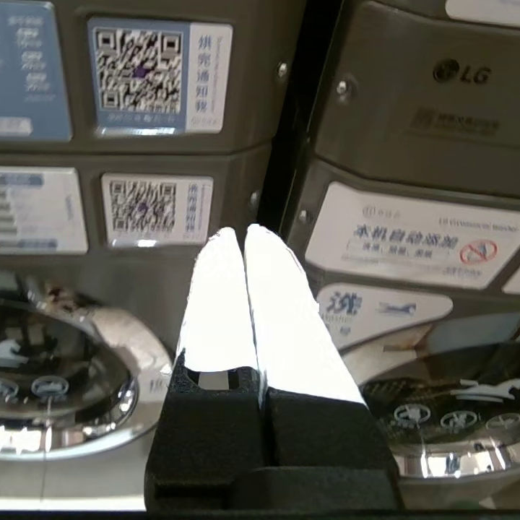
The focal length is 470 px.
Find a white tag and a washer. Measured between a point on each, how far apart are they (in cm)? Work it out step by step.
White tag: at (389, 237), depth ≈ 44.4 cm
Washer: at (472, 222), depth ≈ 42.4 cm
Difference in the image plane ≈ 6.9 cm
Depth difference = 44.4 - 42.4 = 2.0 cm
Straight-line distance = √(difference in the image plane² + depth difference²) = √(6.9² + 2.0²) = 7.2 cm
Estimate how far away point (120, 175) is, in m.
0.41
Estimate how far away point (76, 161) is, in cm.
39.4
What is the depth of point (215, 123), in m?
0.38
